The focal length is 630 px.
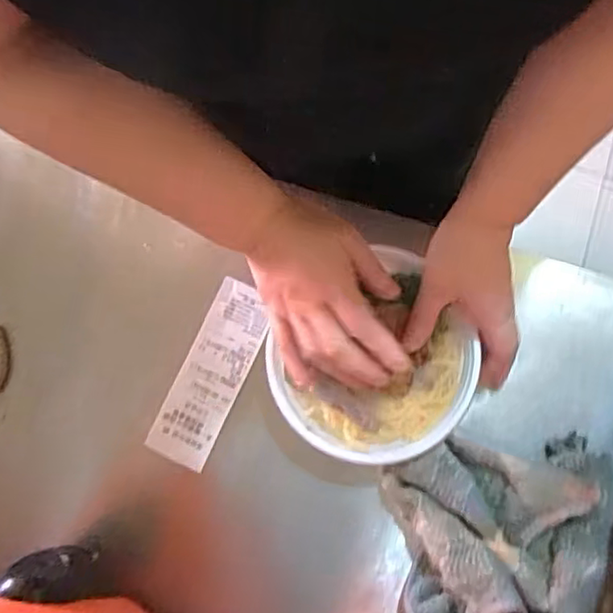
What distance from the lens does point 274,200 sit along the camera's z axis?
458mm

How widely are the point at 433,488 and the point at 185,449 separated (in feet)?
0.69

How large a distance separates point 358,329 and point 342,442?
10.4 centimetres

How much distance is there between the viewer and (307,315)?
0.46 meters

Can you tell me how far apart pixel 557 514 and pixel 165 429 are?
323 millimetres

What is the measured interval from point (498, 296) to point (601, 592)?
239 mm

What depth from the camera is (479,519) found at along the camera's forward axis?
47.9 cm

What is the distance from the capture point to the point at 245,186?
453 mm

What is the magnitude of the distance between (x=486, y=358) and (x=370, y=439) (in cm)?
11.0

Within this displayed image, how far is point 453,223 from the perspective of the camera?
444 millimetres

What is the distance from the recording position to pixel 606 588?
1.542 feet

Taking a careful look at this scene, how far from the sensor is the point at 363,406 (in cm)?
48.5

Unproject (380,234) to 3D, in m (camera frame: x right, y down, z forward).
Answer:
(0.069, -0.067, 0.558)

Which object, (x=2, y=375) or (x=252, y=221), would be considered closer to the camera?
(x=252, y=221)

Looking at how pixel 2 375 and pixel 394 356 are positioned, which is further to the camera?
pixel 2 375

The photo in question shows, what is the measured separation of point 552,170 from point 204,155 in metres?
0.24

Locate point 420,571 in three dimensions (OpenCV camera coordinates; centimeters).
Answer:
(9.4, 20.9, 51.2)

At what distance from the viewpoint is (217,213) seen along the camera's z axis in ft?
1.47

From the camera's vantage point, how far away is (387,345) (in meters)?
0.44

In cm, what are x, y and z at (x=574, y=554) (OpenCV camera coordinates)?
(20.4, 18.6, 46.8)
